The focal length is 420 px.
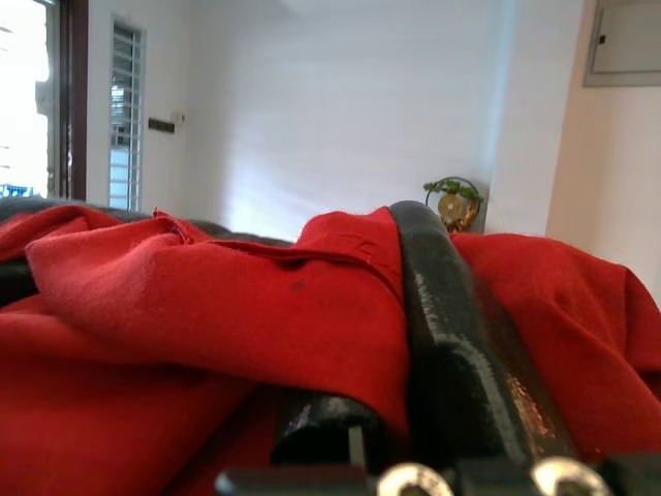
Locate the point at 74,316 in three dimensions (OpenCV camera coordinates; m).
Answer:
(-0.042, 0.013, 0.069)

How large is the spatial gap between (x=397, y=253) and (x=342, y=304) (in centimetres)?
1.5

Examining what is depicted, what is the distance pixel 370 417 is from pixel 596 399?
3.4cm

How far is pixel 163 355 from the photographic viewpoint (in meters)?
0.060

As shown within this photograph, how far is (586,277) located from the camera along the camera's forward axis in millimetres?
81

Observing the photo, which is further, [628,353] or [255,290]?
[628,353]

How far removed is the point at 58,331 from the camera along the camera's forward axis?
0.073 metres

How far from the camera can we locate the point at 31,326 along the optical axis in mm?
74

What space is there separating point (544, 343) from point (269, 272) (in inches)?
1.72

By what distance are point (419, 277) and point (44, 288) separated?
0.069 metres

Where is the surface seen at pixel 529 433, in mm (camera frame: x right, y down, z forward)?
(29, 28, 60)

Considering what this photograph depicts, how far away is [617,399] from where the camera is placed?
0.061 metres

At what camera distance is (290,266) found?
0.065m

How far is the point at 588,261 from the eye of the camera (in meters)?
0.084

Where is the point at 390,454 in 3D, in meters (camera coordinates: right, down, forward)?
(0.010, 0.034, 0.065)

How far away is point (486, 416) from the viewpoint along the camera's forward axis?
0.062m

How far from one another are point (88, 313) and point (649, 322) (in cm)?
10.4

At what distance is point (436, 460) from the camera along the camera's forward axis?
0.064m
